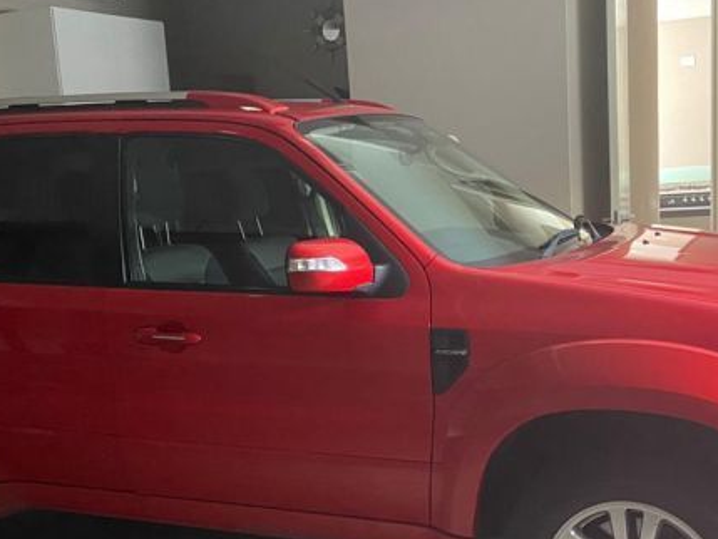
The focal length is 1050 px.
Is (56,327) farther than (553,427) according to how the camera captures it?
Yes

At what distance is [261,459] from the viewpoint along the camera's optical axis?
10.1ft

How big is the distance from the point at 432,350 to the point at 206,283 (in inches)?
29.3

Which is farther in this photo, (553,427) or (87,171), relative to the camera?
(87,171)

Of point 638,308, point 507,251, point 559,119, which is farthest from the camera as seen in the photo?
point 559,119

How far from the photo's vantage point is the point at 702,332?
2562mm

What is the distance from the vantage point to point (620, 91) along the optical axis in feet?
19.9

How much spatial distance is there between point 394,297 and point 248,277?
0.47 m

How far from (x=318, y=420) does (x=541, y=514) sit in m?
0.67

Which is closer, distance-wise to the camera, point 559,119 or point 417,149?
point 417,149

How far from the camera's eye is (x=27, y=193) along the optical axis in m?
3.44

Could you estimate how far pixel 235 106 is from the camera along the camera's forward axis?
3.30 meters

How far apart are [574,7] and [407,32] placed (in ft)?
3.19

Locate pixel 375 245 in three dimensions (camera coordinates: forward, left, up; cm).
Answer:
(293, -5, 7)

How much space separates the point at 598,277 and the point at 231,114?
1208 millimetres

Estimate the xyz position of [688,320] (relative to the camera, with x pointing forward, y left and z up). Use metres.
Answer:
(2.58, -0.81, -0.13)

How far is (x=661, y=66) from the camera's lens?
16045 millimetres

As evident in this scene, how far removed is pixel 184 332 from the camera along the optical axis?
3126mm

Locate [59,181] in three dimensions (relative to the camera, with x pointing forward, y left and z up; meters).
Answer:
(3.40, 0.96, 0.28)

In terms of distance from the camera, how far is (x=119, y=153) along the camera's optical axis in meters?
3.33

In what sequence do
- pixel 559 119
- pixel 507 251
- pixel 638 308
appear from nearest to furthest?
pixel 638 308 < pixel 507 251 < pixel 559 119

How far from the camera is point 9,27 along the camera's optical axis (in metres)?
7.36

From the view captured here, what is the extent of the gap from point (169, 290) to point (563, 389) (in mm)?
1227
